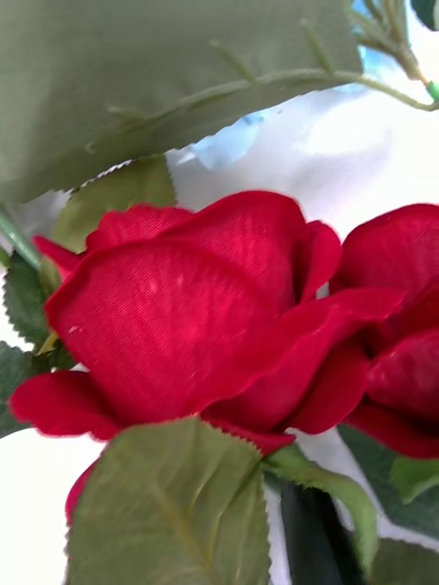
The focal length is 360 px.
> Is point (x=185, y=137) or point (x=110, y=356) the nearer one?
point (x=110, y=356)
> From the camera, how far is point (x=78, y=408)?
7.2 cm
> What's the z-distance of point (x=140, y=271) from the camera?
7.0 cm
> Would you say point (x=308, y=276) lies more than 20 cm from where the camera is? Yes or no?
no
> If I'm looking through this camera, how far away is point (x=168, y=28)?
7.3 cm
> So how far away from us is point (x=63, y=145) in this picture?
9.2 cm
